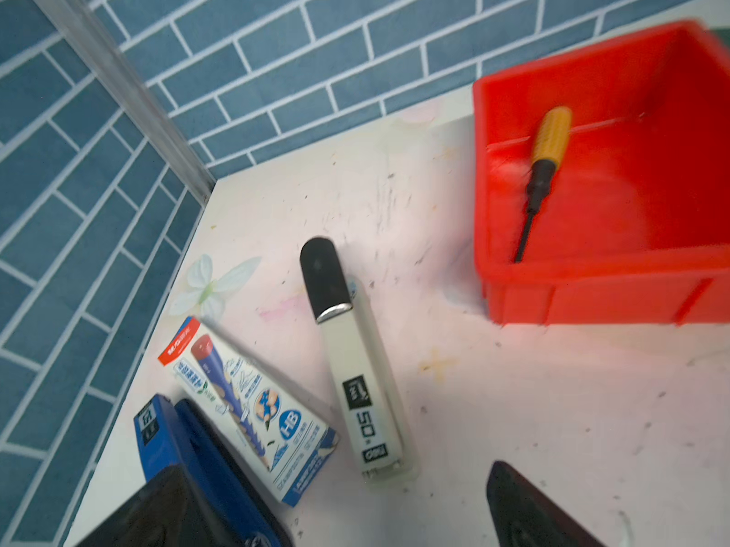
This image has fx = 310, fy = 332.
**Question:** How far is the spot at pixel 383,336 from me, looking through this camera?
**Answer:** 8.9 inches

**Question:** What's the distance to the spot at pixel 249,511 from the camera position?
**Answer:** 6.4 inches

**Question:** depth of the spot at pixel 278,210
**Answer:** 14.5 inches

**Question:** Check if the spot at pixel 608,25 is closer to camera than the spot at pixel 550,65.
**Answer:** nope

**Question:** Find which of the spot at pixel 390,157 and the spot at pixel 551,514 lies farther from the camera.
**Answer:** the spot at pixel 390,157

